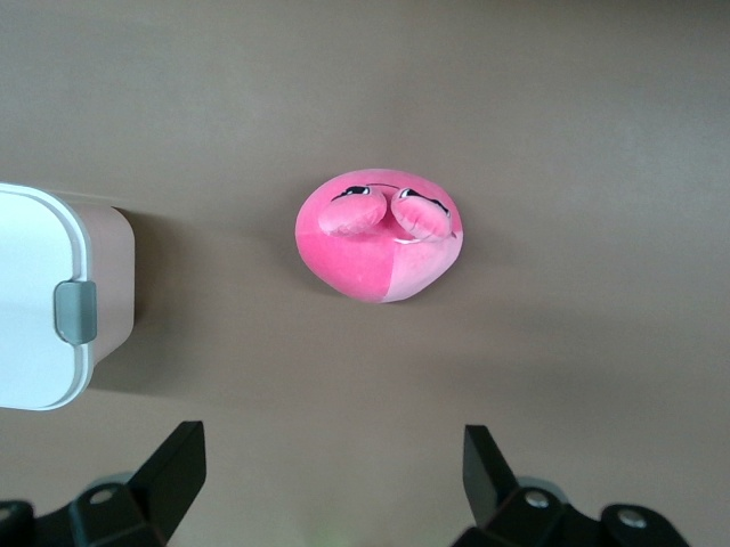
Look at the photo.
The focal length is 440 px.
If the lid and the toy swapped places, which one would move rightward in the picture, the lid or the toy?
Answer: the lid
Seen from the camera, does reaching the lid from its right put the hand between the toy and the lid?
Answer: yes
